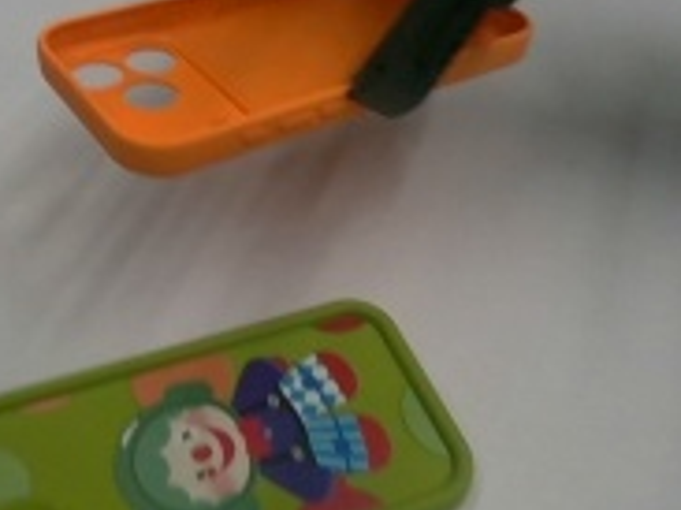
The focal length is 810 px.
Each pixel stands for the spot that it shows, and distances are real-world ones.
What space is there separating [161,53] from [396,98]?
0.078 metres

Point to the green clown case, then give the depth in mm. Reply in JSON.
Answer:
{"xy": [195, 485], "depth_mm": 217}

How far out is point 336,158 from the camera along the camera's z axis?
0.330 meters

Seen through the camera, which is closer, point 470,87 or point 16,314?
point 16,314

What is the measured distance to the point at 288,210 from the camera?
0.308 metres

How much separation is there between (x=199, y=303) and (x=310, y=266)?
43 mm

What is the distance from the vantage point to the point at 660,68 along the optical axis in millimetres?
403

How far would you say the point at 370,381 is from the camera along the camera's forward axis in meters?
0.248

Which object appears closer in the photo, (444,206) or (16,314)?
(16,314)

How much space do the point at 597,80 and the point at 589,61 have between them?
0.015m

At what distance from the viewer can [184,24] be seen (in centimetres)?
26.6

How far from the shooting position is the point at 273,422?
0.765 ft

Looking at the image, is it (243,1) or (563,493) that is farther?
(243,1)

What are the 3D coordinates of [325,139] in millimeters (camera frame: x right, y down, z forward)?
(-7, -48, 338)

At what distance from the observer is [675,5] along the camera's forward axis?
444 millimetres

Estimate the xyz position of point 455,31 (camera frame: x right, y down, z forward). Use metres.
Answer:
(0.031, -0.062, 0.231)

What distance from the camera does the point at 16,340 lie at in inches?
9.89

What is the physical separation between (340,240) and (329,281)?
0.020 m
